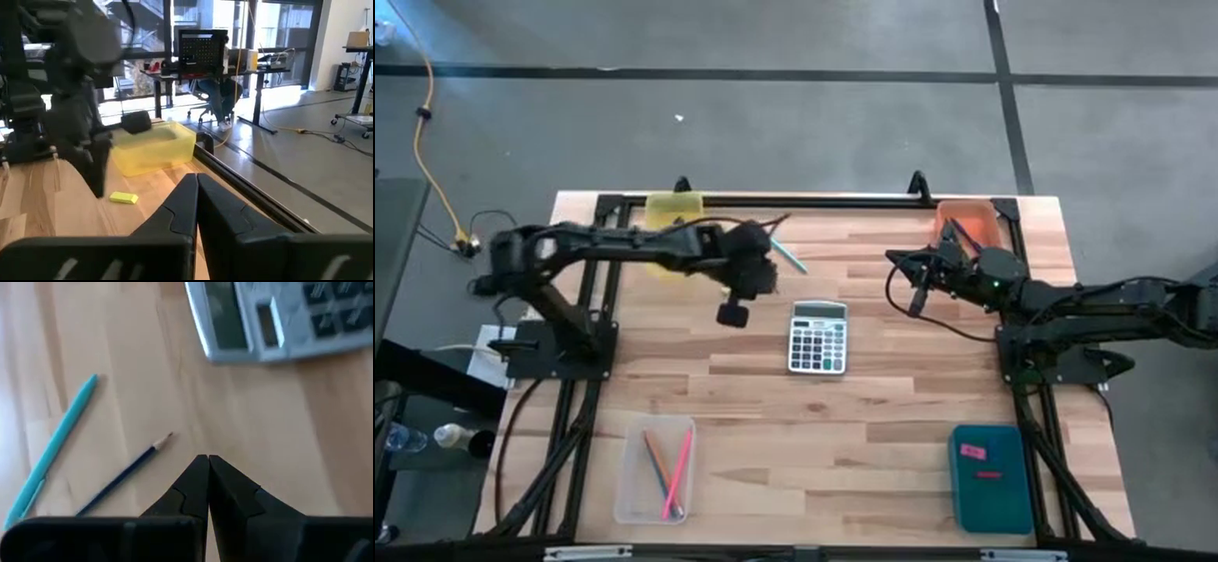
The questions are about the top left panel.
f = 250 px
From the viewpoint of this photo, the yellow eraser at <123, 197> is 0.5 metres away.
The distance from the camera to the yellow bin at <151, 147> is 0.5 metres.
Measured point to point, the yellow bin at <151, 147> and pixel <168, 67> are 2.0 metres apart.
The real-world distance between pixel <338, 117> and the yellow eraser at <123, 197> is approximately 3.7 metres.
Between pixel <338, 117> and pixel <185, 80>, the one more in the foreground is pixel <185, 80>.
Depth-wise, of pixel <203, 63> and pixel <157, 176>, the nearer is pixel <157, 176>.
Pixel <297, 196> and pixel <8, 205> are 1.9 metres apart.
Between pixel <8, 205> and pixel <168, 67>, the one lying at greater depth is pixel <168, 67>.
